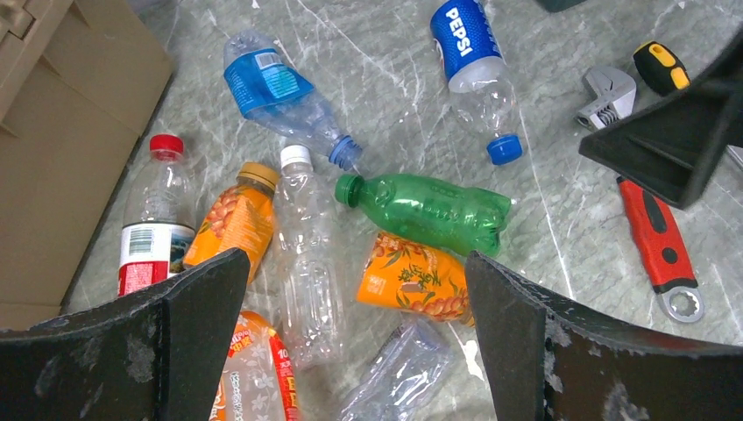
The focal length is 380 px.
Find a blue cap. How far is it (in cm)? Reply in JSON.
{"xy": [504, 148], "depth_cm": 35.4}
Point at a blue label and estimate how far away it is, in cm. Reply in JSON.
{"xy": [460, 26], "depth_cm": 37.0}
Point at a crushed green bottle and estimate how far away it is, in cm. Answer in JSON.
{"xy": [440, 214], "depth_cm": 31.8}
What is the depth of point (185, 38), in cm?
48.6
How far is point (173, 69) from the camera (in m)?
0.46
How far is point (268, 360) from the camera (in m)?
0.30
